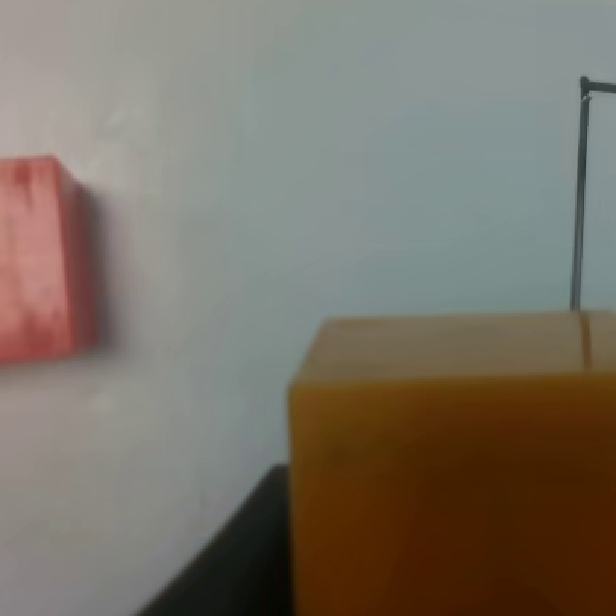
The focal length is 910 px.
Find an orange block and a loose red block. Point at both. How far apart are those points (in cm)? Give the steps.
Orange block: at (499, 471), depth ≈ 9.5 cm
Loose red block: at (14, 261), depth ≈ 19.6 cm
Offset across the image ≈ 9.9 cm
Depth offset = 19.6 - 9.5 = 10.1 cm
Distance = sqrt(offset across the image^2 + depth offset^2) = sqrt(9.9^2 + 10.1^2) = 14.1 cm
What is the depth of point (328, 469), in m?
0.094
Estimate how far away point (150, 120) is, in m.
0.237
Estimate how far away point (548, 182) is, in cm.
26.3
